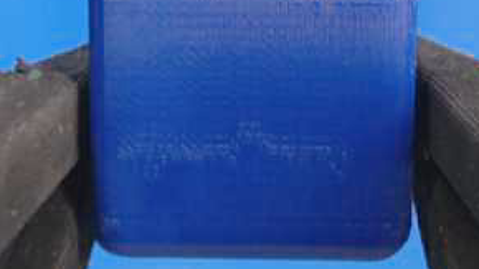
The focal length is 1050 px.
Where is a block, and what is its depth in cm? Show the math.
Position in the image: (250, 99)
Endpoints: (90, 97), (414, 101)
Apparent size = sqrt((414 - 90)^2 + (101 - 97)^2) = 324 px
Physical size: about 4.1 cm
Distance = focal length * physical size / apparent size = 1050 * 4.1 / 324 = 13.3 cm
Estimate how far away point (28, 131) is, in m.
0.122
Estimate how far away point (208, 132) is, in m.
0.135
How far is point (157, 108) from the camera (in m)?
0.134
